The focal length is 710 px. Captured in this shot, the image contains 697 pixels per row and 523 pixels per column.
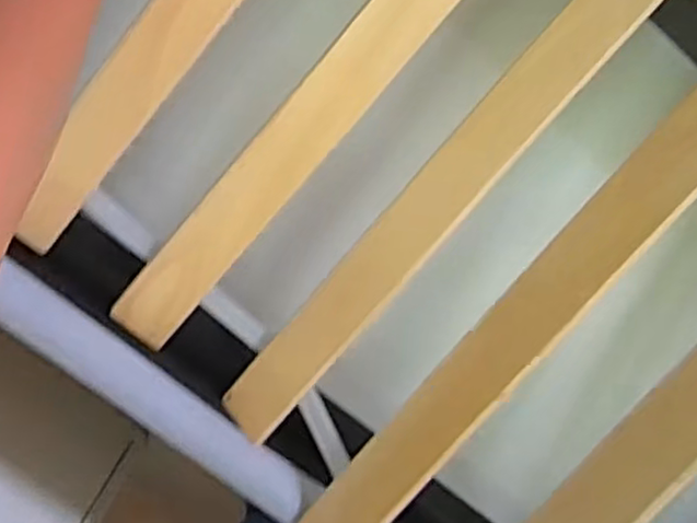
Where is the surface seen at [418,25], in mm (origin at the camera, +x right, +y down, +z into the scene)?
(50, -168, 480)

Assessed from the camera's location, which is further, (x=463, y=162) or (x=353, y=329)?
(x=353, y=329)

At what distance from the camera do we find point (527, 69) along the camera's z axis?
1.580 feet

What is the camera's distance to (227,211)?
547 mm

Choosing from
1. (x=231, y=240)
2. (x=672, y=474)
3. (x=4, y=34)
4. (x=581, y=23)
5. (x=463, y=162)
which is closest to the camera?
(x=4, y=34)

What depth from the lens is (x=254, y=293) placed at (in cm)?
81.2

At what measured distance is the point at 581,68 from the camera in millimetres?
462

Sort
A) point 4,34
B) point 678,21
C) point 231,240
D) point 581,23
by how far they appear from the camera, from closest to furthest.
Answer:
1. point 4,34
2. point 581,23
3. point 231,240
4. point 678,21

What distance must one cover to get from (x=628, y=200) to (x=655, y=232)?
0.086 ft

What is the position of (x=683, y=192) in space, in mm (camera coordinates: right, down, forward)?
(208, -43, 417)

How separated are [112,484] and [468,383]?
0.47 m

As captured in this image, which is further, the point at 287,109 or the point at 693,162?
the point at 287,109

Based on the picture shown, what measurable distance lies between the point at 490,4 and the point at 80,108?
39.6 cm

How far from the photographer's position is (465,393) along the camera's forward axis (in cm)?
50.9

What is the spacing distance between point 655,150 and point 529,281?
0.397ft

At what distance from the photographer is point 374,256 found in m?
0.54

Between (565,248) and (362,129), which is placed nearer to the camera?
(565,248)

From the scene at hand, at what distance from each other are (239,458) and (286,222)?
0.28m

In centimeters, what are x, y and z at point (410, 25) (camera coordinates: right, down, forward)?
(4.4, -16.8, 48.0)

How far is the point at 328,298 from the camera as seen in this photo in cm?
56.2

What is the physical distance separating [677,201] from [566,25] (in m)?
0.15

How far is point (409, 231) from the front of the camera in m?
0.52

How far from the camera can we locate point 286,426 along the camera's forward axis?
596 mm
